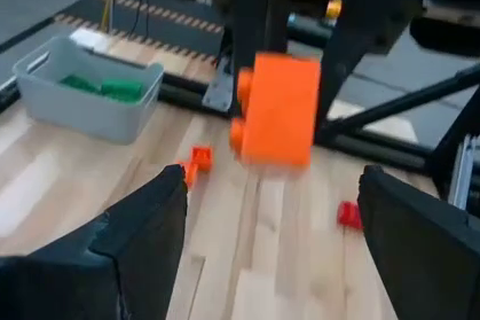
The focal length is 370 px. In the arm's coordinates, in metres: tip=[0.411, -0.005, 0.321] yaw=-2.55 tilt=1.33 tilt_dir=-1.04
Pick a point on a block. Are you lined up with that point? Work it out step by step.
Block: pixel (278, 108)
Where the gripper would land if it went straight down: (274, 181)
Gap right in the image ≈ -0.002 m
Gap up in the image ≈ 0.015 m
Image right, in the arm's axes = (cos(yaw), sin(yaw)) = (cos(-2.55), sin(-2.55)) = (-0.830, -0.558)
Image up, in the arm's axes = (-sin(yaw), cos(yaw)) = (0.558, -0.830)
Move = gap right * image right + gap up * image up = -0.002 * (-0.830, -0.558) + 0.015 * (0.558, -0.830) = (0.010, -0.011) m
Goal = tip + move = (0.411, -0.005) + (0.010, -0.011) = (0.421, -0.016) m
Length of the move = sqrt(0.010^2 + (-0.011)^2) = 0.015 m
Lined up (within 0.02 m)? 0.015 < 0.02, so yes
